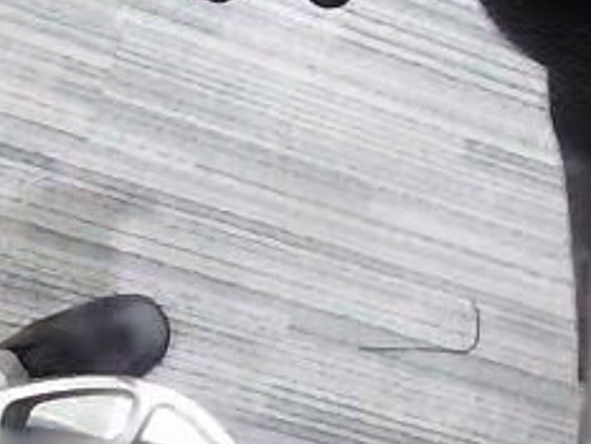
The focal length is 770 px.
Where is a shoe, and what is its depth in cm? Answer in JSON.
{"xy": [117, 336], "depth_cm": 55.7}
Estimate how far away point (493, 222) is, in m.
0.674
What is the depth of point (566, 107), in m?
0.071
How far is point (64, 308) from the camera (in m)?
0.583
